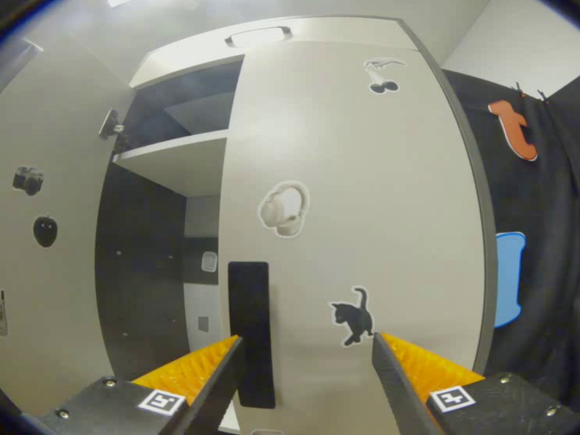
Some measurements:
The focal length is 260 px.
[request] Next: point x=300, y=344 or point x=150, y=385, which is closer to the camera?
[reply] point x=150, y=385
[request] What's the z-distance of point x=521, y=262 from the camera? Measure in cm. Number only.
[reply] 44.4
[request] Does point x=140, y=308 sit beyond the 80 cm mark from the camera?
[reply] No
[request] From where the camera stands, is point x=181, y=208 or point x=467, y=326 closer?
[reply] point x=467, y=326
